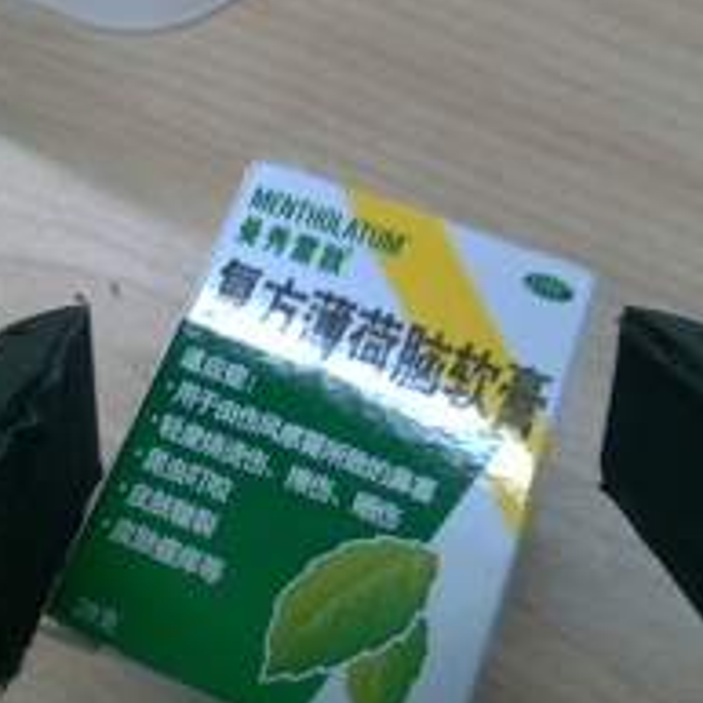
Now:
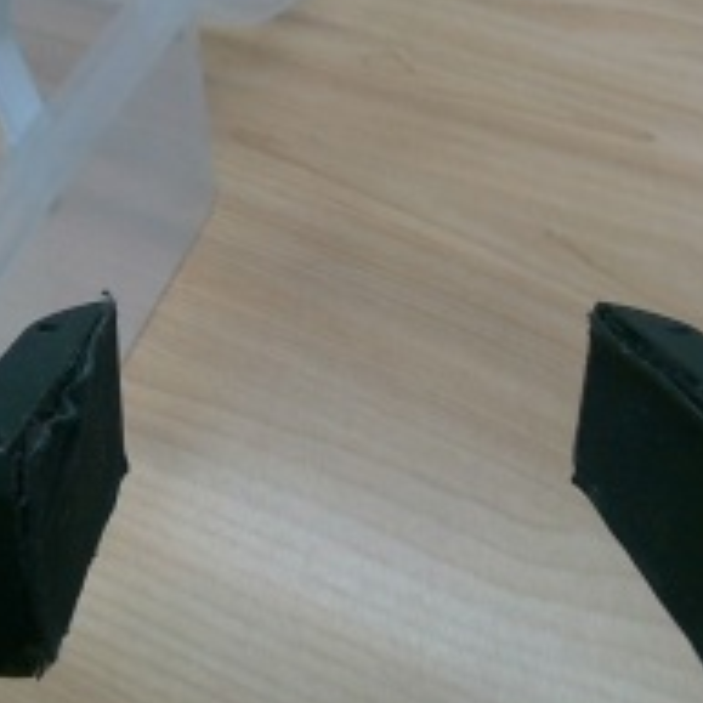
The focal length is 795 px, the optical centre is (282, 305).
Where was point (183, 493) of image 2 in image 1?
out of view
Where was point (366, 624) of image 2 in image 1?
[610, 122]
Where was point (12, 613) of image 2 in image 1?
on the gripper
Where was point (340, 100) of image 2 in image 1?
out of view
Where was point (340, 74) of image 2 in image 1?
out of view
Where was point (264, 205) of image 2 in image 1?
out of view
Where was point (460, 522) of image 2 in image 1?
out of view
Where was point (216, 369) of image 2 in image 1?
out of view
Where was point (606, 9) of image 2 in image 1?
out of view
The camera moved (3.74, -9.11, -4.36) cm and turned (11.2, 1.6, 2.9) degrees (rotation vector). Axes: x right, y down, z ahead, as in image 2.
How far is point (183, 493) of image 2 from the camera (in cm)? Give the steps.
In image 1: out of view, so can't triangulate
Depth by eye ≈ 22.4 cm
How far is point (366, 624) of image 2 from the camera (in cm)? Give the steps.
In image 1: (610, 122)
Lens distortion: small
With the camera's turn undone = (610, 122) rotated by (-11.2, -1.6, -2.9) degrees = (571, 266)
Parallax in y = 266 - 624 = -358 px
Pixels from centre = 266 - 305 = -39 px
Depth = (focal length · move down - pixels from centre · move ahead) / parallax = (795 · (-9.11) - (-39) · (-4.36)) / (-358) = (-7242.45 - 170.04) / (-358) = -7412.49 / (-358) = 20.7 cm
